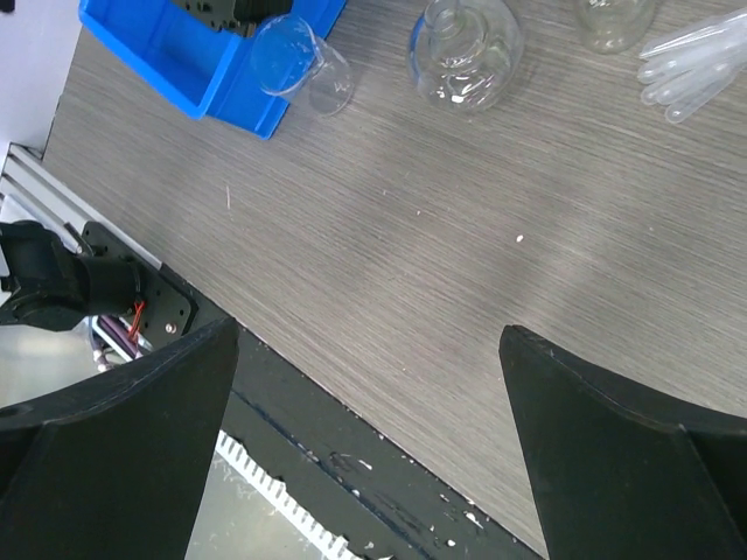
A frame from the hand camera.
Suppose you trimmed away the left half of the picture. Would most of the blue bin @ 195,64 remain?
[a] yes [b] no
[b] no
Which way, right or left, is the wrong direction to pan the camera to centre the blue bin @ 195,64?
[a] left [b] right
[b] right
